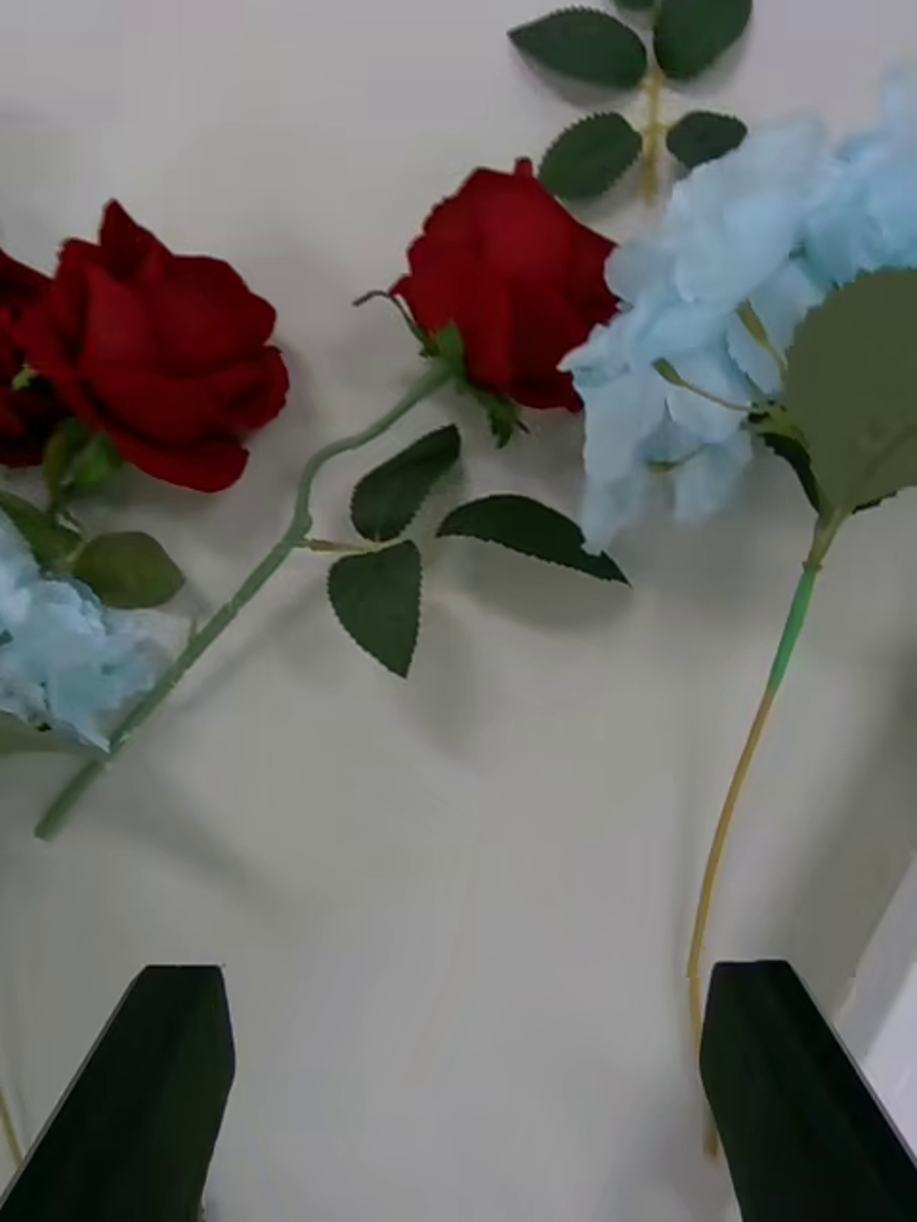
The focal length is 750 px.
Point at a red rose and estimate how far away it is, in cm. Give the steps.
Location: (505, 289)
Edge pixels: (462, 354), (586, 227)
Size in pixels = √((586 - 462)² + (354 - 227)²) = 177 px
Real size ≈ 5.6 cm
Distance = focal length × real size / size in pixels = 750 × 5.6 / 177 = 23.7 cm
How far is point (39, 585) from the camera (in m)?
0.273
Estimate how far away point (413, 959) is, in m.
0.273
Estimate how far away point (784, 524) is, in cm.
26.6
